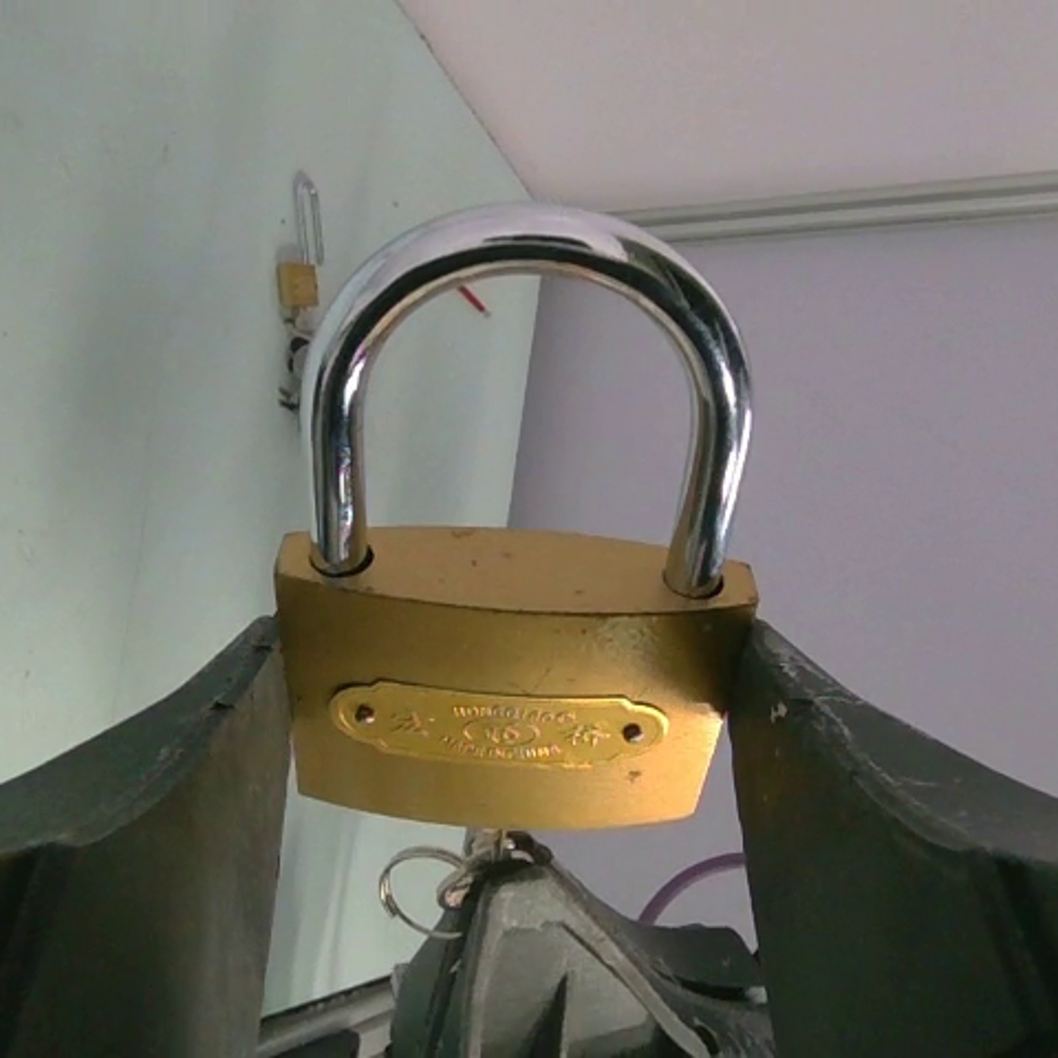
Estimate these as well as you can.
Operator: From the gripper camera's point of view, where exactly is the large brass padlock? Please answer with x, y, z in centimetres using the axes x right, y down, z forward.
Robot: (-0.3, 1.8, 12.9)
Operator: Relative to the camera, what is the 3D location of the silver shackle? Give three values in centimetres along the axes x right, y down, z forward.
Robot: (-0.5, -3.3, 10.8)
